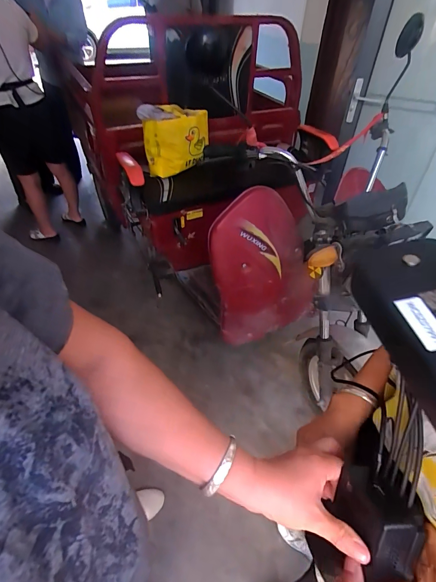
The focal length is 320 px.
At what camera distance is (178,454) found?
329mm

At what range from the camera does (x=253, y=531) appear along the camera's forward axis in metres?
1.11

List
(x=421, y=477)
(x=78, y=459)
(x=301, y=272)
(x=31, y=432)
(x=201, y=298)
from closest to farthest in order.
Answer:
(x=31, y=432), (x=78, y=459), (x=421, y=477), (x=301, y=272), (x=201, y=298)

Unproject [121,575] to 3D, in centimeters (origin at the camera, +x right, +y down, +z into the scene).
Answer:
(-8.0, 23.5, 26.8)

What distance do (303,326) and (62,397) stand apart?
4.411ft

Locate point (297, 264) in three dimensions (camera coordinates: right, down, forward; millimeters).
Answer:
(273, -90, 1105)

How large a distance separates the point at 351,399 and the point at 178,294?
4.693 feet

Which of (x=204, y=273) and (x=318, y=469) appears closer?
(x=318, y=469)

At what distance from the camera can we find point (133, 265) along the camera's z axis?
1994 mm

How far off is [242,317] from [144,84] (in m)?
1.19

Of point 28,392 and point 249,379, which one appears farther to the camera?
point 249,379

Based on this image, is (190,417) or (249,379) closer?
(190,417)

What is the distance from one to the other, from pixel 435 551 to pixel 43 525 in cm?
33.0

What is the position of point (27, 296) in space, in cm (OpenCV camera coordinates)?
(-15.2, 0.4, 25.8)

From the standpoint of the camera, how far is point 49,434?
22.1cm

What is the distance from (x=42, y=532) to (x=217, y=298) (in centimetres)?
127.1

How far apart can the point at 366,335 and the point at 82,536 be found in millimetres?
1049

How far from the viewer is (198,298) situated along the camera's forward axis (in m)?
1.43

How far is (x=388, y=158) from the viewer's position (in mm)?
1445

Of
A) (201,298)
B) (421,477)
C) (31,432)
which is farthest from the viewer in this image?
(201,298)

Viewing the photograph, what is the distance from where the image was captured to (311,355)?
4.249ft

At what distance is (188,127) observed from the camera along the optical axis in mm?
1334

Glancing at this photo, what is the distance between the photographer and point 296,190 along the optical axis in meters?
1.43
